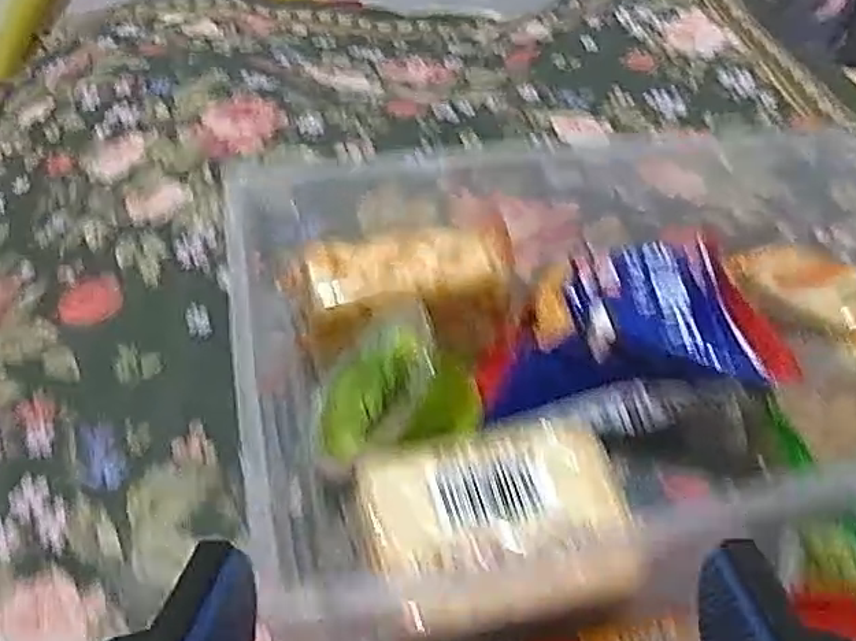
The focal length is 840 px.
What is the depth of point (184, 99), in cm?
43.6
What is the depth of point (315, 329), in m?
0.27
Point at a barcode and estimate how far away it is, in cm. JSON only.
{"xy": [475, 495], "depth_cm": 22.9}
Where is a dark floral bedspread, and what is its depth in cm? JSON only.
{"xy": [18, 464], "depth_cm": 26.5}
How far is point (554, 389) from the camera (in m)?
0.27
